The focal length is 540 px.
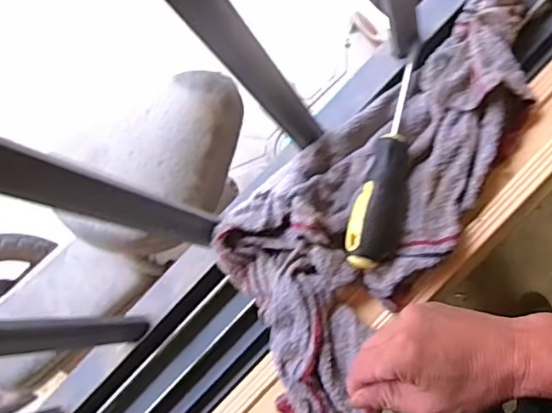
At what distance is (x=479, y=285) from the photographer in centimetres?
129.0

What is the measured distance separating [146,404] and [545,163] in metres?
0.404

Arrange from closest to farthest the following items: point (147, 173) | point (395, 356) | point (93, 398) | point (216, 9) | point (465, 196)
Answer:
point (216, 9) → point (395, 356) → point (465, 196) → point (93, 398) → point (147, 173)

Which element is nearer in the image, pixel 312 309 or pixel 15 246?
pixel 312 309

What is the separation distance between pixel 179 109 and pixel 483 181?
47.1 centimetres

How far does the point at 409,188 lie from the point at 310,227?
8.7 cm

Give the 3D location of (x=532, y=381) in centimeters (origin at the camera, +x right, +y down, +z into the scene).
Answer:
(16.0, 10.9, 30.4)

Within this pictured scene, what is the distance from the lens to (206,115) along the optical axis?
774mm

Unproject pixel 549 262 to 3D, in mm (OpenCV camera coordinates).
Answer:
(693, 138, 1259)

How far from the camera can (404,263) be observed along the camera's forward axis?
0.408 metres

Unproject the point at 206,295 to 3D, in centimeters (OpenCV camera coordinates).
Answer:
(-5.7, 7.8, 47.9)

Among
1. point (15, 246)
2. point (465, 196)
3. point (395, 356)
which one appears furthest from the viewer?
point (15, 246)

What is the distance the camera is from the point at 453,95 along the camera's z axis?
0.423 meters

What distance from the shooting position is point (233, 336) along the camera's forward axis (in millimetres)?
474

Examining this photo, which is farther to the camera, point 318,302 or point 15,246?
point 15,246

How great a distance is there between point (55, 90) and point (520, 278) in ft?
6.628

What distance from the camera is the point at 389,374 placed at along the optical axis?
0.328 metres

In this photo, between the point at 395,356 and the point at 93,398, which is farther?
the point at 93,398

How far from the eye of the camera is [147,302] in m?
0.516

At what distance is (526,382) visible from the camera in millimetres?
306

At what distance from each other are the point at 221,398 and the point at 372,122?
0.881 ft

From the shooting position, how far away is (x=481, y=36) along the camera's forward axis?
1.377 feet

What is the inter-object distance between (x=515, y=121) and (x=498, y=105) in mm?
24
